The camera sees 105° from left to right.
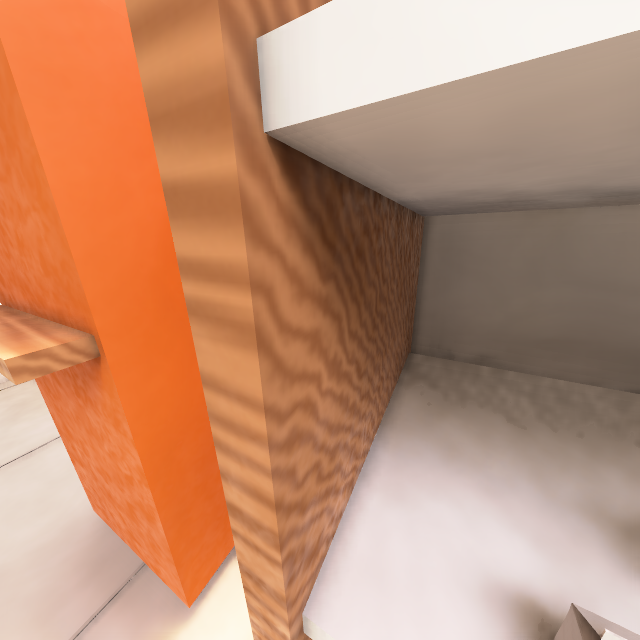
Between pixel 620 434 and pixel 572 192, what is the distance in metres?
0.670

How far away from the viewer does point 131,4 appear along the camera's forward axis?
157 millimetres

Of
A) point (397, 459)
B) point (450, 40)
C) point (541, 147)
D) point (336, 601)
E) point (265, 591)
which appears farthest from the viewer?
point (397, 459)

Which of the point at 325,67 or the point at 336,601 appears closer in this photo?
the point at 325,67

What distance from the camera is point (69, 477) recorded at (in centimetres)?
109.7

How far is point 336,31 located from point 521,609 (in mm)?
683

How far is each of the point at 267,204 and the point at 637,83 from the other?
0.212m

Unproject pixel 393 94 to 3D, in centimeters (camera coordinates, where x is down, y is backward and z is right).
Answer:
(-12.0, -13.1, 3.9)

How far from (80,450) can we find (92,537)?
1.400ft

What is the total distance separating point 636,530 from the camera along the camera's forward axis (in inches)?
17.66

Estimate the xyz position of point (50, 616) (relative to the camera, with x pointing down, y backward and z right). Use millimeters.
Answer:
(831, -689, -756)

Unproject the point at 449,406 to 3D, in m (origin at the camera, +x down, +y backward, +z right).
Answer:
(0.276, -0.784, 0.413)

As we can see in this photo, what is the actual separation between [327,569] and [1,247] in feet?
2.933

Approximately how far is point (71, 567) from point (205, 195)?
1.298m

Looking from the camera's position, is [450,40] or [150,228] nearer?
[450,40]

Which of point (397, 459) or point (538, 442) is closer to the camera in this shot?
point (397, 459)

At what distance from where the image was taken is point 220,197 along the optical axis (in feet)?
0.552

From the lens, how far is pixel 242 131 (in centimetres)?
15.5

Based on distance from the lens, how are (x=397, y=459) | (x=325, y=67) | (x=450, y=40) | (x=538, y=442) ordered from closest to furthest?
(x=450, y=40)
(x=325, y=67)
(x=397, y=459)
(x=538, y=442)

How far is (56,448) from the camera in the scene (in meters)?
1.255

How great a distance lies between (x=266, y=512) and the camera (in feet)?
0.862

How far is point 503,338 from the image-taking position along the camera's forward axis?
100.0cm

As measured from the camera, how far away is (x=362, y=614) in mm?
356
